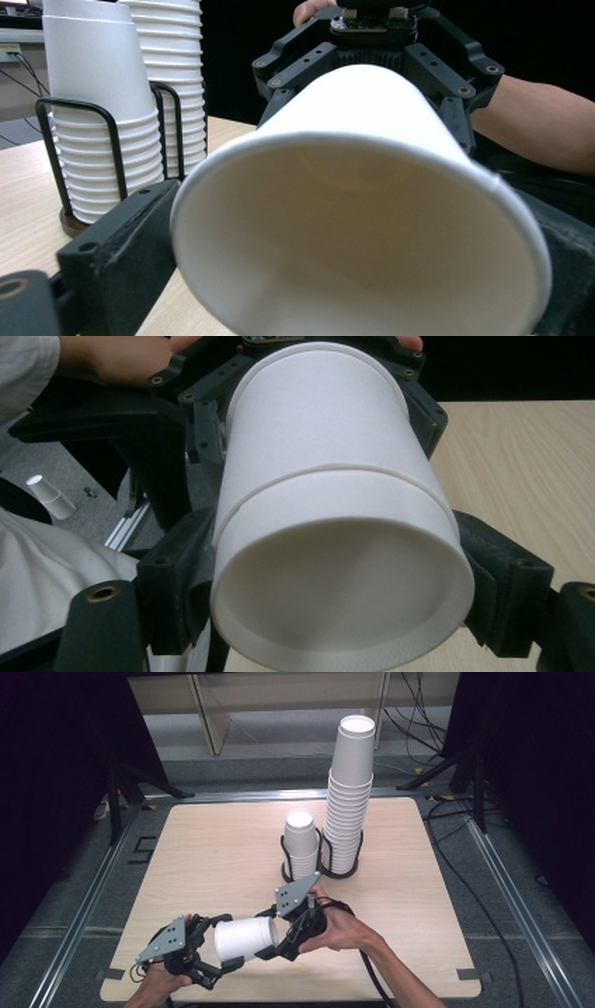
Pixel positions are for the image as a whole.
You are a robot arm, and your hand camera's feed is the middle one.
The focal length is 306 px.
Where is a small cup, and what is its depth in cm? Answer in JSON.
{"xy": [51, 496], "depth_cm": 102.3}
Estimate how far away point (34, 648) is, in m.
0.058
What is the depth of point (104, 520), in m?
1.072
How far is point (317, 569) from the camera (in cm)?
6.7
